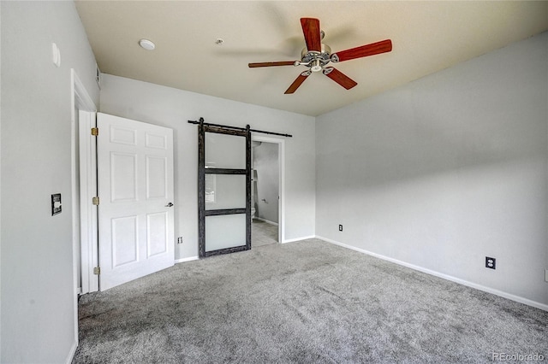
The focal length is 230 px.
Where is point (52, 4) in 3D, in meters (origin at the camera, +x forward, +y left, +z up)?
(1.37, 1.30, 1.05)

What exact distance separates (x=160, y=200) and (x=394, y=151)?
333cm

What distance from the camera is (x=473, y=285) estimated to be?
8.55 feet

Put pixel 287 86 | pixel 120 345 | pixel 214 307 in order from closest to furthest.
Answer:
pixel 120 345, pixel 214 307, pixel 287 86

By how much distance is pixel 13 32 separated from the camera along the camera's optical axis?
0.97 metres

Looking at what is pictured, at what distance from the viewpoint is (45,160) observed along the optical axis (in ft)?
4.15

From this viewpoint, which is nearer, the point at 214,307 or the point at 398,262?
the point at 214,307

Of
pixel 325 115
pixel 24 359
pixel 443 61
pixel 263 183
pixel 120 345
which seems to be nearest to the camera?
pixel 24 359

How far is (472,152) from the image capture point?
8.57 feet

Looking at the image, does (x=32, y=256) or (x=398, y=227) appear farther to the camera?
(x=398, y=227)

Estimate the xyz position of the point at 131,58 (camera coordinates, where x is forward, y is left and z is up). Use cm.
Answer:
(259, 158, 137)

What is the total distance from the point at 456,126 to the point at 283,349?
298cm

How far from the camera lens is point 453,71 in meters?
2.75

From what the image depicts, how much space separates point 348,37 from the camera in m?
2.19

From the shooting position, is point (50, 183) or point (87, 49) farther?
point (87, 49)

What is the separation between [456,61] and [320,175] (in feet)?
8.70

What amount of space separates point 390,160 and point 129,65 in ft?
11.9

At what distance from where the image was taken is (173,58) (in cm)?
259

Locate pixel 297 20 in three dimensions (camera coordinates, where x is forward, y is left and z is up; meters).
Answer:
(1.98, -0.20, 1.37)

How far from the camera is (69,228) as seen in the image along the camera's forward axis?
5.29ft

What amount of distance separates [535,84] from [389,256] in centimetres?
252

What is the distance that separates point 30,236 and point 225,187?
2760 mm

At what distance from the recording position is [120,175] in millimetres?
2684
